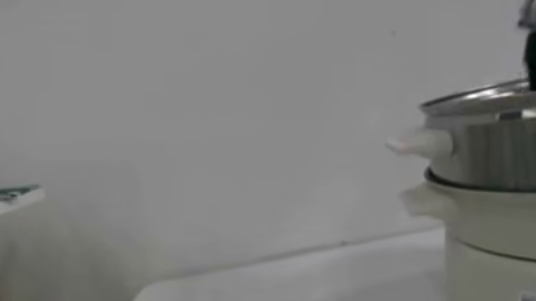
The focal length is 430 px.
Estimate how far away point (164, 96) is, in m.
0.717
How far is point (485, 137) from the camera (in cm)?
34.6
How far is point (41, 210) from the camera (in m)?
0.778
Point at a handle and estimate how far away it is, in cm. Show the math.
Location: (424, 142)
Edges: (392, 138), (452, 146)
Apparent size = sqrt((452 - 392)^2 + (146 - 138)^2) = 61 px
Actual size ≈ 5.9 cm
Distance = focal length * actual size / apparent size = 430 * 5.9 / 61 = 41.6 cm
